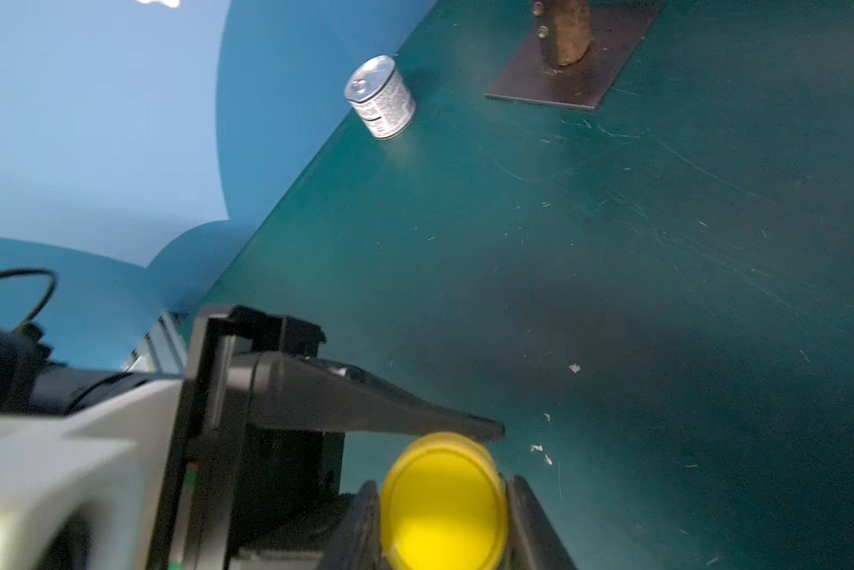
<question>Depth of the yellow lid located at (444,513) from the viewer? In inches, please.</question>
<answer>about 3.4 in</answer>
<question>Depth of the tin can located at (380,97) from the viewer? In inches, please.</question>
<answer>about 17.9 in</answer>
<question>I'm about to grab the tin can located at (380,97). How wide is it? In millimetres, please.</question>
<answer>about 71 mm</answer>
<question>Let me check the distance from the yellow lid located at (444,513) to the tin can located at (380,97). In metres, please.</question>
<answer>about 0.474 m</answer>
